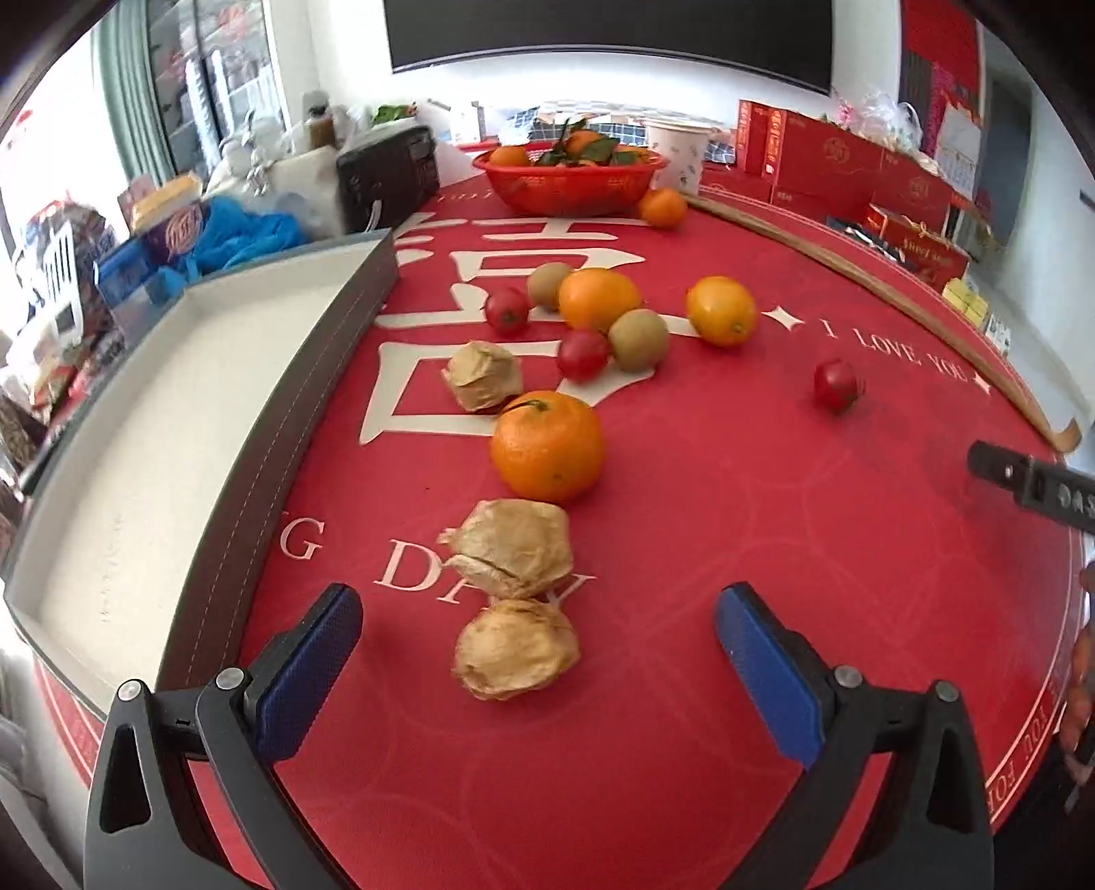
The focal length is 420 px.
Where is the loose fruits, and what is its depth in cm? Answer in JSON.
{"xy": [548, 445], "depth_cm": 12.0}
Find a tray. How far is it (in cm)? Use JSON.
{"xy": [226, 445], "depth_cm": 15.2}
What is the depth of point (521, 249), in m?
0.272
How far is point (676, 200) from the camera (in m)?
0.270
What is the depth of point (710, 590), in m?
0.113
